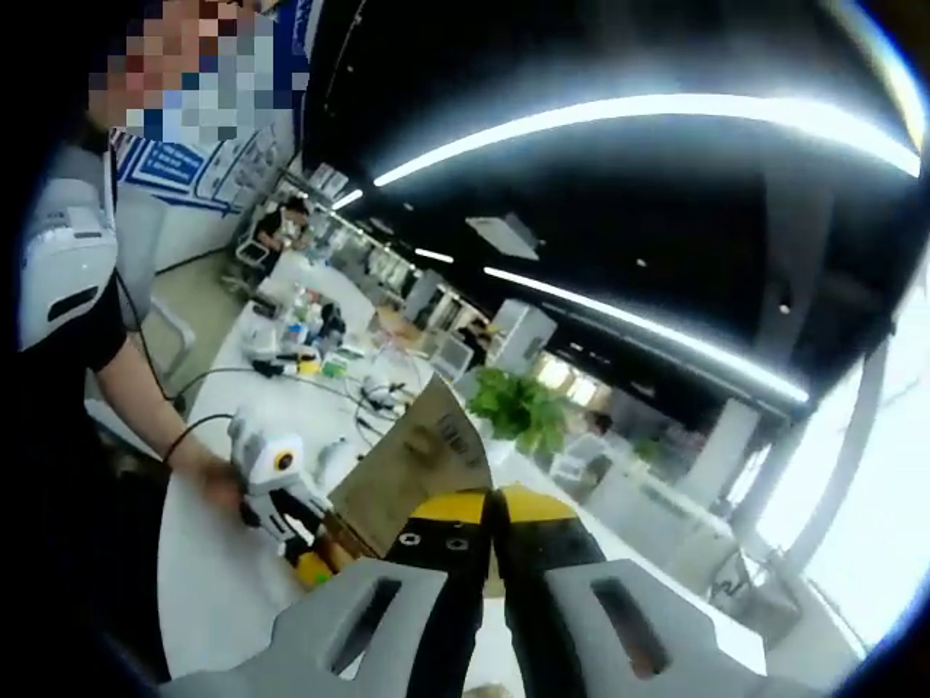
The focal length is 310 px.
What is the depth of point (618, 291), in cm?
406.2
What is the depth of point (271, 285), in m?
1.215
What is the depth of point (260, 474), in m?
0.224
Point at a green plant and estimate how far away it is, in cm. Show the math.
Position in the image: (520, 407)
Opposite edges: (510, 438), (531, 378)
Apparent size = sqrt((531 - 510)^2 + (438 - 378)^2) = 64 px
Actual size: about 20.4 cm
Depth = focal length * actual size / apparent size = 310 * 20.4 / 64 = 98.8 cm
